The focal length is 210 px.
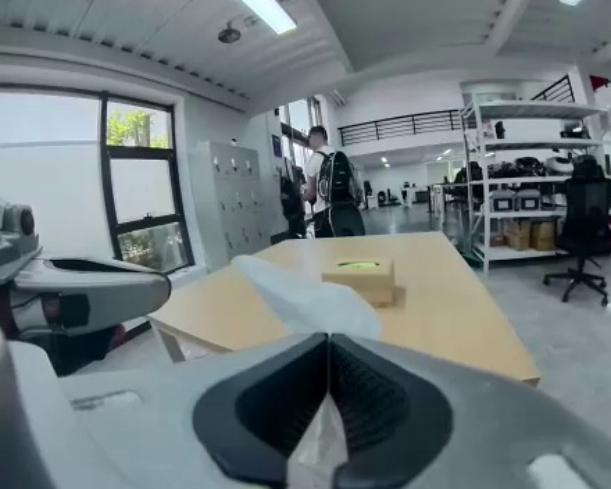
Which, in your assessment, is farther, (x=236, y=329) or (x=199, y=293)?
(x=199, y=293)

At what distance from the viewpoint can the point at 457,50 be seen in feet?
5.241

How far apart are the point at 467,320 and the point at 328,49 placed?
3.001 meters

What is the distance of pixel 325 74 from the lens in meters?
2.354

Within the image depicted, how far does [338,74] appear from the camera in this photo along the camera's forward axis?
2.295 meters

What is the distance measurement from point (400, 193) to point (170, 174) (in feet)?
16.639

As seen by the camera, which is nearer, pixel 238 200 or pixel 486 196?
pixel 486 196

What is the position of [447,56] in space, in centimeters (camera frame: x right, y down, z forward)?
(173.6, -238.5, 168.4)

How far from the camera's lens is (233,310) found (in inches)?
21.58

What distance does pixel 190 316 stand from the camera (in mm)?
539

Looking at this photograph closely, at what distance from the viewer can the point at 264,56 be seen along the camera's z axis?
1984 mm

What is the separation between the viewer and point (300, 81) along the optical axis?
254.1 cm

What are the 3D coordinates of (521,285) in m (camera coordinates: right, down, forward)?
(1.973, 0.424, 1.343)

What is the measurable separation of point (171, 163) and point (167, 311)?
2.535 meters

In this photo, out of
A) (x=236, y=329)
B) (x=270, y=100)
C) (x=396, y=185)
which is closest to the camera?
(x=236, y=329)

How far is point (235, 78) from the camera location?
2.364 metres

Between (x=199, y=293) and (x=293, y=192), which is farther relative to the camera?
(x=293, y=192)

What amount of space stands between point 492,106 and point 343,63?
1.793 metres

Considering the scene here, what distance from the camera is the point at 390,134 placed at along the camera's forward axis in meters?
4.465

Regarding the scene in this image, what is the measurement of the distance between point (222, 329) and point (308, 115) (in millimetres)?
6114

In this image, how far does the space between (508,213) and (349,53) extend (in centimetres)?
269.0

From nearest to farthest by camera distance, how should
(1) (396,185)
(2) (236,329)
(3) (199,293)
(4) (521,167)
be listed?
(2) (236,329) → (3) (199,293) → (4) (521,167) → (1) (396,185)

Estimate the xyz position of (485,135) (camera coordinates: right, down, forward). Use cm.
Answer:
(185.3, -113.1, 154.4)
